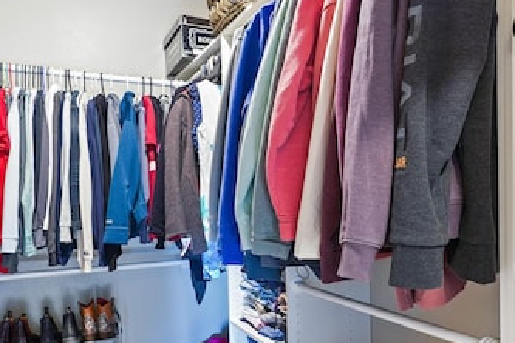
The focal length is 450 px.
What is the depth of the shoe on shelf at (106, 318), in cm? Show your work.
Edges: (104, 297), (107, 338)
Actual span ≈ 22.5 cm
Apparent span = √((107 − 104)² + (338 − 297)²) = 41 px
Depth = focal length × actual span / apparent span = 450 × 22.5 / 41 = 247.0 cm
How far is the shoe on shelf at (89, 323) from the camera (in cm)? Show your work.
Edges: (86, 301), (91, 341)
Actual span ≈ 21.4 cm
Apparent span = √((91 − 86)² + (341 − 301)²) = 40 px
Depth = focal length × actual span / apparent span = 450 × 21.4 / 40 = 240.8 cm
